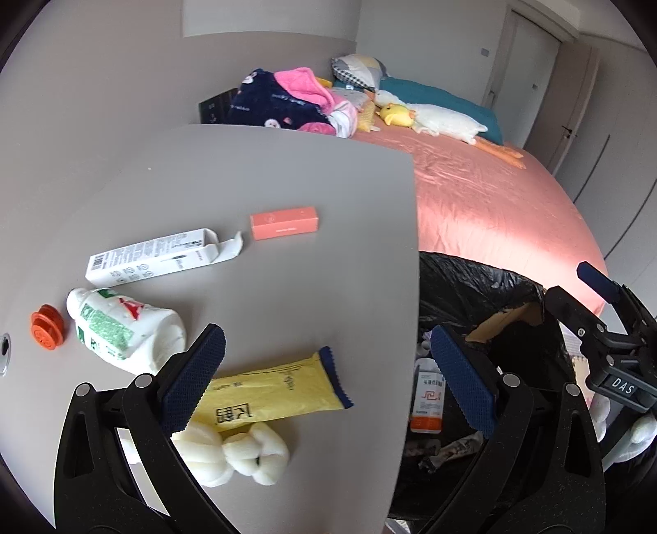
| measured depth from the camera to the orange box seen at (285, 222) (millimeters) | 242 |
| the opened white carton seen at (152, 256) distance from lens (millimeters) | 188 |
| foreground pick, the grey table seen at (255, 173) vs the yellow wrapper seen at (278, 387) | yellow wrapper |
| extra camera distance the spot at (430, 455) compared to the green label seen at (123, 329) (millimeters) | 196 |
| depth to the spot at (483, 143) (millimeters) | 1326 |
